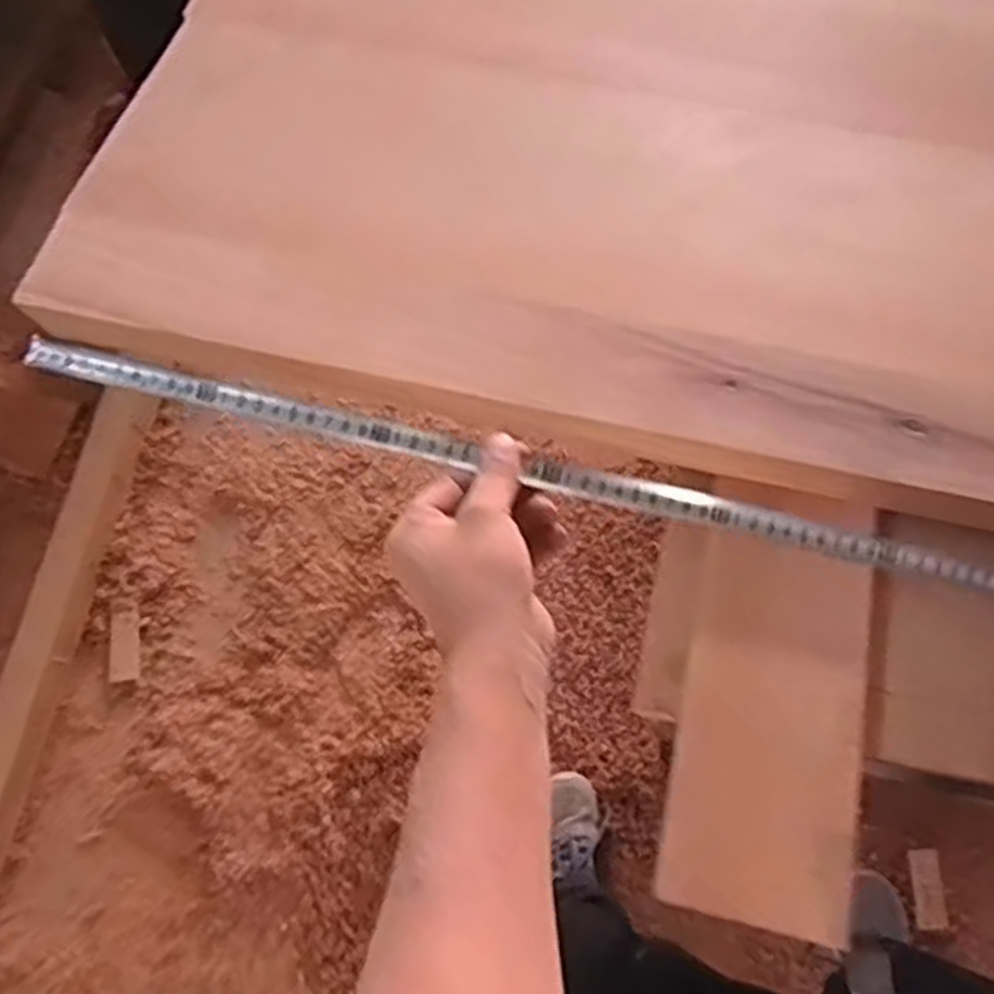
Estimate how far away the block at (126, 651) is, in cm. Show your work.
Opposite edges: (123, 610), (123, 683)
True size ≈ 12.8 cm
Size in the image = 683 - 610 = 73 px
Focal length ≈ 870 px
Depth = focal length * true size / size in the image = 870 * 12.8 / 73 = 152.5 cm
